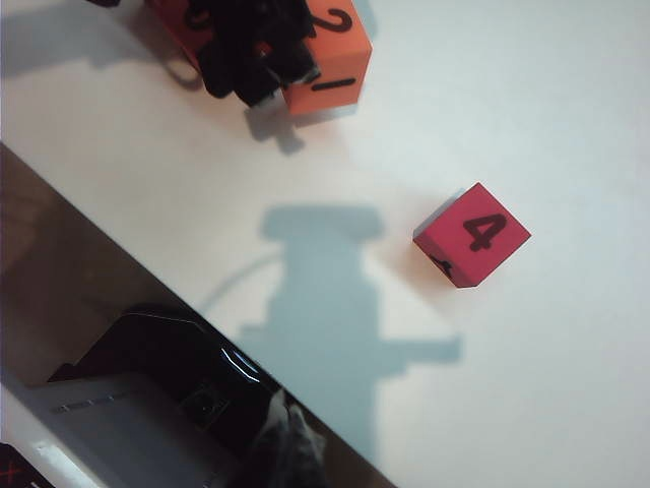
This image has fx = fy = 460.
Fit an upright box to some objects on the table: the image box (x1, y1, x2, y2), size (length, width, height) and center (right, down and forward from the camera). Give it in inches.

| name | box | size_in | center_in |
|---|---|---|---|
| red cube | [413, 183, 530, 288] | [2.2, 2.0, 2.0] | [3.9, -0.1, 13.0] |

